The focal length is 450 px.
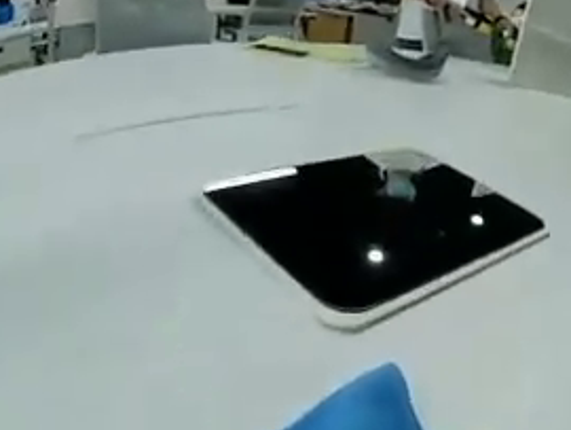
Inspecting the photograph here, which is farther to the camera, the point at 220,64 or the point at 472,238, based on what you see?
the point at 220,64

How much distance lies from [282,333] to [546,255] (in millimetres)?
217

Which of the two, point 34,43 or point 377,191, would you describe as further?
point 34,43

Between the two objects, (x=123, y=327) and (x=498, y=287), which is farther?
(x=498, y=287)

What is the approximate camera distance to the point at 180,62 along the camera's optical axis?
818mm

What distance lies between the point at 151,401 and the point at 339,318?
0.321 feet

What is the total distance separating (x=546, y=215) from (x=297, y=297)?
0.27m

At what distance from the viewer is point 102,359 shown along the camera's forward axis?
18.3cm

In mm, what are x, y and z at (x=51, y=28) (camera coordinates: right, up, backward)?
(-1270, 1068, -2049)

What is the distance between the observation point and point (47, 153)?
397 mm

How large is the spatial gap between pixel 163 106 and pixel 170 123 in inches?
2.97

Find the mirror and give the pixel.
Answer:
(373, 229)

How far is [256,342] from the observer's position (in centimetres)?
19.9

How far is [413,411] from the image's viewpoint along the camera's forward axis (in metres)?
0.15

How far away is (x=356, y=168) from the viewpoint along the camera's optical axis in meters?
0.37

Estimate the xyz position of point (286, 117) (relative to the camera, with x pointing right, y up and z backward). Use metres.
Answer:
(0.000, 0.113, -0.508)

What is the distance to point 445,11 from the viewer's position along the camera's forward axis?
1.48 meters

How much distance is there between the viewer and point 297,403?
0.17 meters
